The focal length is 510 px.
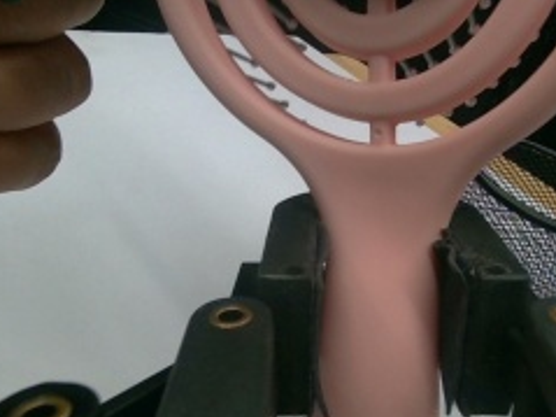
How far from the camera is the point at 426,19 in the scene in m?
0.07

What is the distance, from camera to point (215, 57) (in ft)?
0.25

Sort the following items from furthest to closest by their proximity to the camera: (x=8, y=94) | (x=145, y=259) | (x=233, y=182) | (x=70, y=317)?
(x=233, y=182) → (x=145, y=259) → (x=70, y=317) → (x=8, y=94)

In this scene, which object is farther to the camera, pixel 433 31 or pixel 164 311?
pixel 164 311

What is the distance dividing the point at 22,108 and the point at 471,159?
9.7cm

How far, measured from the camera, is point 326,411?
0.264 feet

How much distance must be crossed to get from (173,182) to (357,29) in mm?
265

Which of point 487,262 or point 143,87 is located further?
point 143,87

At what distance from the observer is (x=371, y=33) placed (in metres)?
0.07

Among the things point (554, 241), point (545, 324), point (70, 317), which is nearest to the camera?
point (545, 324)

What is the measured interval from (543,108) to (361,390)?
0.05 metres

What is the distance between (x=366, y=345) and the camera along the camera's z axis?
77 millimetres

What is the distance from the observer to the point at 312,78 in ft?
0.24

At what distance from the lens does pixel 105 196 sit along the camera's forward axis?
299 mm

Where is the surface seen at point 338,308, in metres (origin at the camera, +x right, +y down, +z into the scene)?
(0.010, 0.015, 0.078)

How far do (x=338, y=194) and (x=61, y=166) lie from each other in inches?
10.76

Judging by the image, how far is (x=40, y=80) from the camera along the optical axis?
0.390 ft

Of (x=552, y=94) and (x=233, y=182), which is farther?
(x=233, y=182)

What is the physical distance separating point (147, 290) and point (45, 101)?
0.14 meters

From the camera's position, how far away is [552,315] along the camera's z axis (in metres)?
0.06

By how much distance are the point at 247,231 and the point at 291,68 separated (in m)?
0.23

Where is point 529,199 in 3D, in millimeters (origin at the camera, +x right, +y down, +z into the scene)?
(132, -5, 254)

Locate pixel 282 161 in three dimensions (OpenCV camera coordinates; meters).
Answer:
(0.004, -0.035, 0.379)
